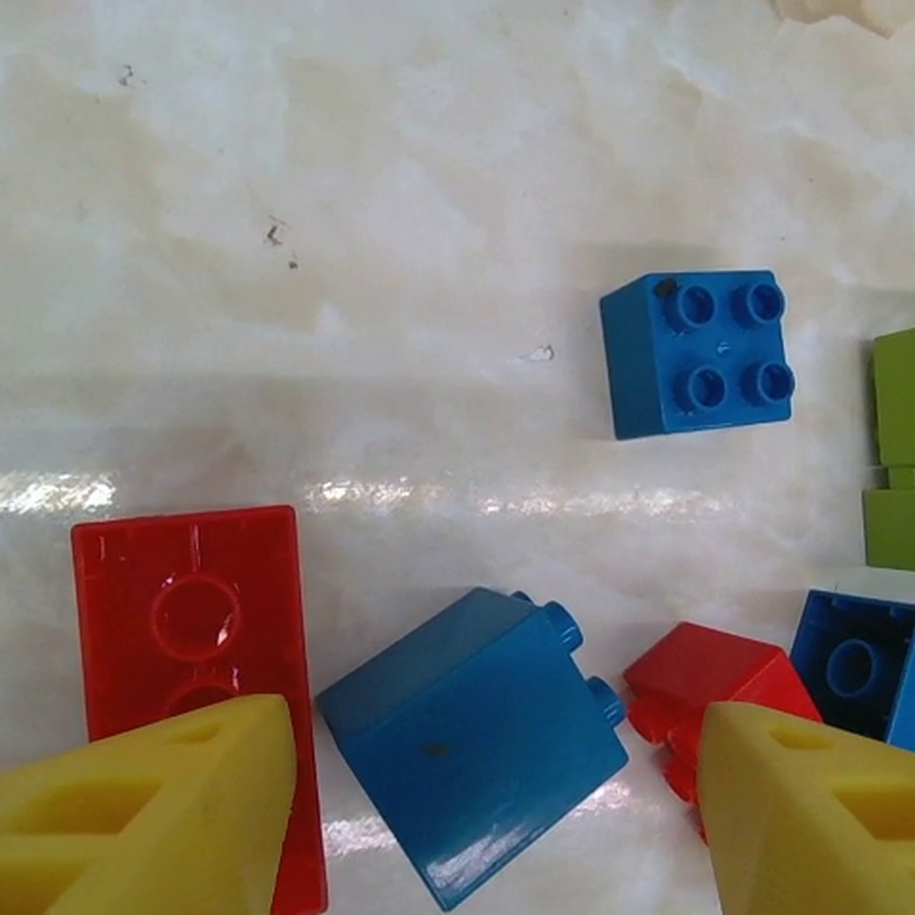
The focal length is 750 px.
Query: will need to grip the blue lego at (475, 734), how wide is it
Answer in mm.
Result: About 38 mm across.
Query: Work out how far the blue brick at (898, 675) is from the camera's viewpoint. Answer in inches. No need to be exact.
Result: About 6 in from the camera.
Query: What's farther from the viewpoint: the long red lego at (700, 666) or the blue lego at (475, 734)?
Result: The long red lego, it's more distant.
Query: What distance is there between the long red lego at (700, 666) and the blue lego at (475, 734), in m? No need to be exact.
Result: 0.05 m
